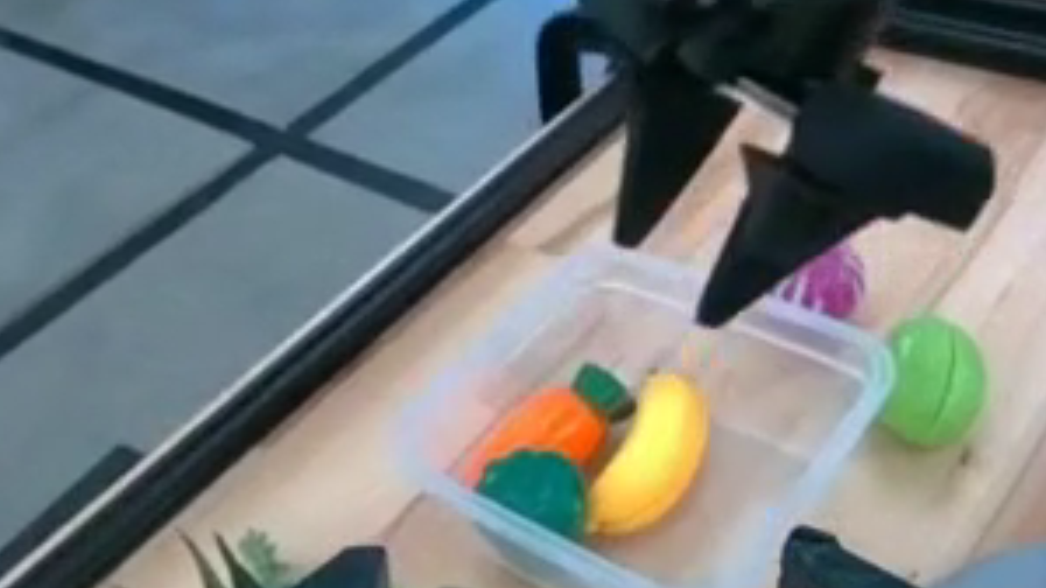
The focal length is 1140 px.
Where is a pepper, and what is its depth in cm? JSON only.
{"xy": [564, 418], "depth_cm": 52.1}
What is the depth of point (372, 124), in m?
2.41
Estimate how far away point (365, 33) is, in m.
2.71
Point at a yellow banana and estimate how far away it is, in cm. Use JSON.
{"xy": [648, 474], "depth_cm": 50.3}
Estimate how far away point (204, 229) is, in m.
2.23
